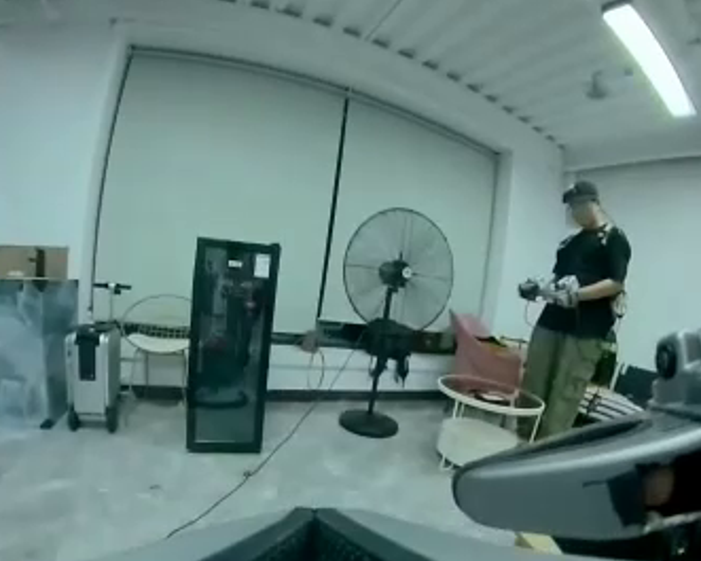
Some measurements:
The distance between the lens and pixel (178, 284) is 2.24 m.
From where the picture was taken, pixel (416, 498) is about 1.27 m away.
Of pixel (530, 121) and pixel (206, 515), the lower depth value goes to pixel (206, 515).
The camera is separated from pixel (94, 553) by 0.58 m.
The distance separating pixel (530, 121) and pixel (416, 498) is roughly 3.73 m.
